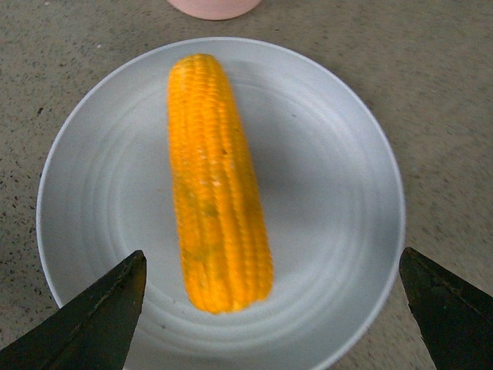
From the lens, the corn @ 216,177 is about 0.163 m away.
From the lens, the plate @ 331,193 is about 0.209 m away.
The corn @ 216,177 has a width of 0.048 m.
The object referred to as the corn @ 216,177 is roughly 0.148 m long.
